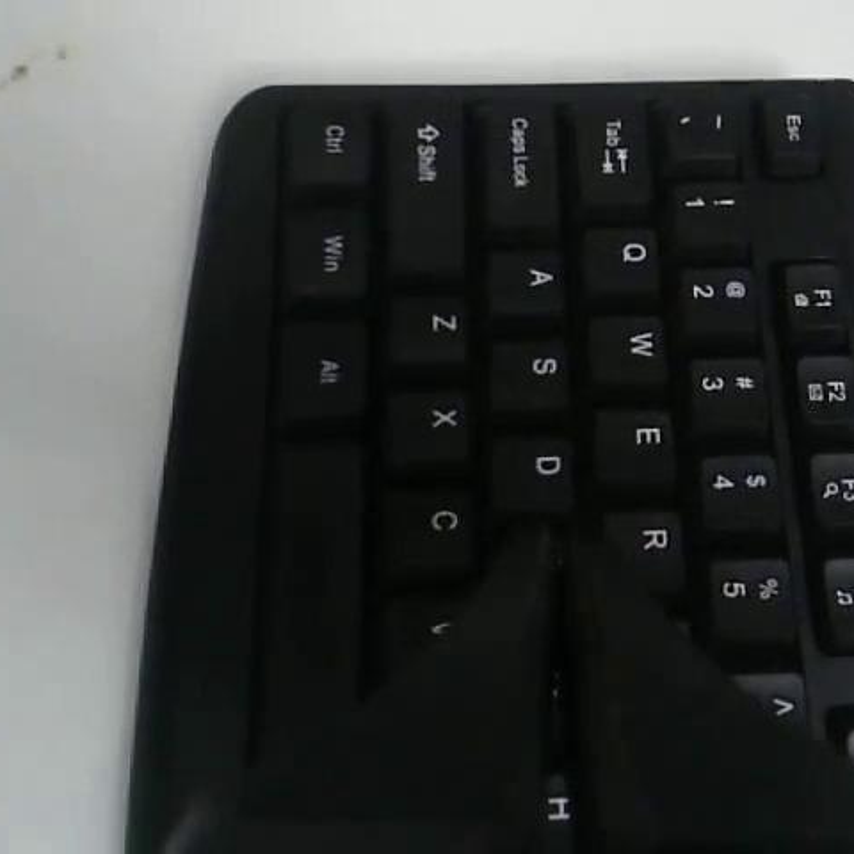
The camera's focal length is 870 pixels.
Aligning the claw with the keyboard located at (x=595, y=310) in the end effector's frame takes 0.008 m to the right and 0.029 m up.
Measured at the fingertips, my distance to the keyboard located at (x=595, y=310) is 0.071 m.
